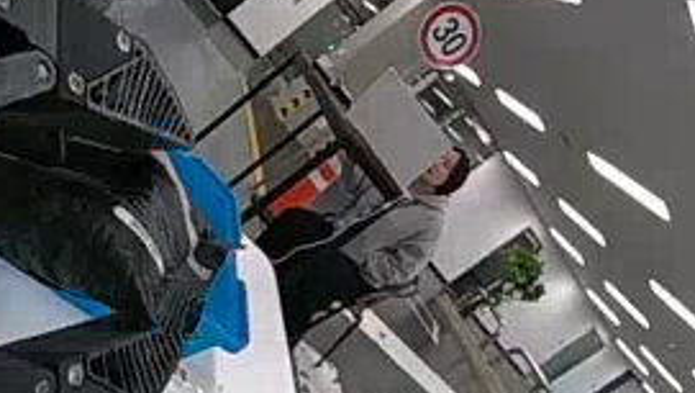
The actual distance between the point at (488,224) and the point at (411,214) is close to 596 cm.
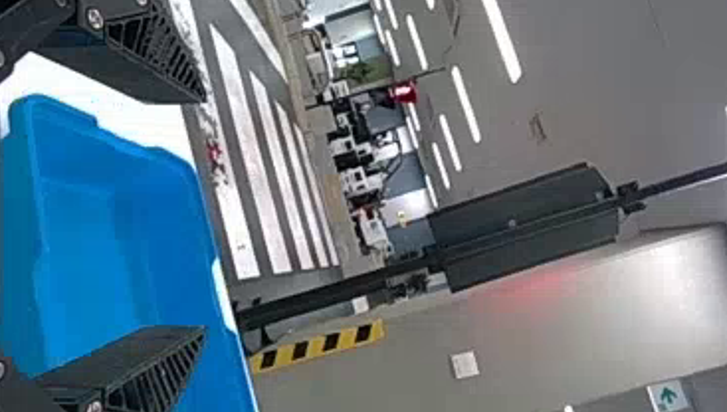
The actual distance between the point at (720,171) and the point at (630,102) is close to 139 cm.
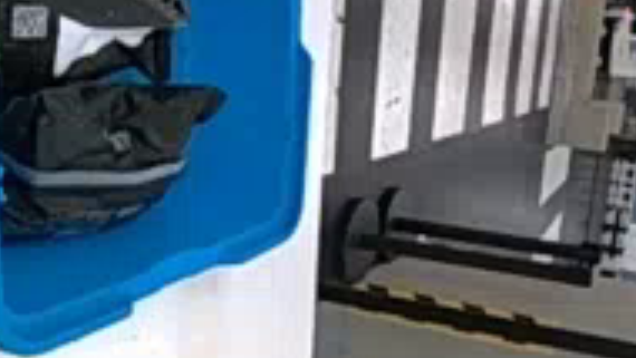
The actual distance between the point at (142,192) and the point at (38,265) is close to 6 cm.
